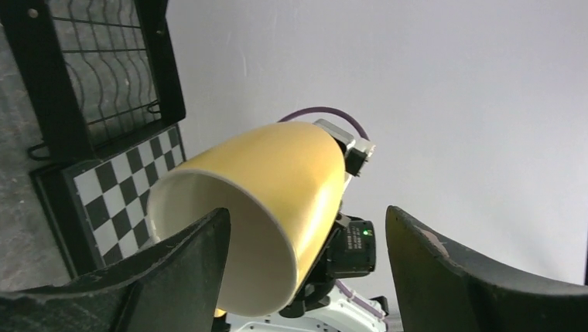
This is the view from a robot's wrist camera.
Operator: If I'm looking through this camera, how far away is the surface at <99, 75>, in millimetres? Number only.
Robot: 477
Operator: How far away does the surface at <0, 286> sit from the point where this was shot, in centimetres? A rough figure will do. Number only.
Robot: 34
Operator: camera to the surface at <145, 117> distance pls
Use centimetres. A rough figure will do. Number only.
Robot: 59
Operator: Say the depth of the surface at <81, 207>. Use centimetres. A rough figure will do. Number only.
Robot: 40
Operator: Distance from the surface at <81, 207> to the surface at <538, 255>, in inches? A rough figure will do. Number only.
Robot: 38
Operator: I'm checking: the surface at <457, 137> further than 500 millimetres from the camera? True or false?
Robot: true
